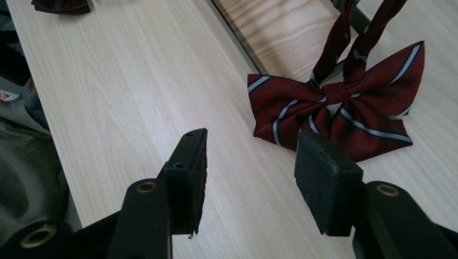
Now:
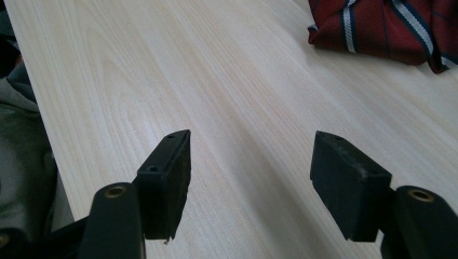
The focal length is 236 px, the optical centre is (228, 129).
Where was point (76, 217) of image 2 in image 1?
hidden
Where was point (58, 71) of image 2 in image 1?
[72, 123]
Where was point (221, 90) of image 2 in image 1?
hidden
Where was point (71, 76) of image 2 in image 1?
[82, 128]
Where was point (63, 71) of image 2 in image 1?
[75, 123]
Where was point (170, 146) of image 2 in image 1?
on the gripper
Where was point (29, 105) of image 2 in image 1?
[45, 132]
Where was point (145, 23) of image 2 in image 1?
[140, 91]
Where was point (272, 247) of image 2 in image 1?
out of view
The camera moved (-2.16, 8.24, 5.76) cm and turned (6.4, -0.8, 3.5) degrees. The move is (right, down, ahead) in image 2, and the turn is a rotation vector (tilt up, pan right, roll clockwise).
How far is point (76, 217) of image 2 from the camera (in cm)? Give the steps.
Same point in image 1: hidden, so can't triangulate
Depth ≈ 16.1 cm
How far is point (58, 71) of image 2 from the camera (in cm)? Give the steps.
Same point in image 1: (72, 123)
Lens distortion: small
Corrected for the turn = (72, 123) rotated by (-6.4, 0.8, -3.5) degrees = (77, 159)
Disparity in y = 159 − 71 = 88 px
Pixels from centre = 159 − 129 = 30 px
Depth = (focal length × move down − pixels from centre × move ahead) ÷ disparity = (236 × 8.24 − 30 × 5.76) ÷ 88 = (1944.64 − 172.8) ÷ 88 = 1771.84 ÷ 88 = 20.1 cm
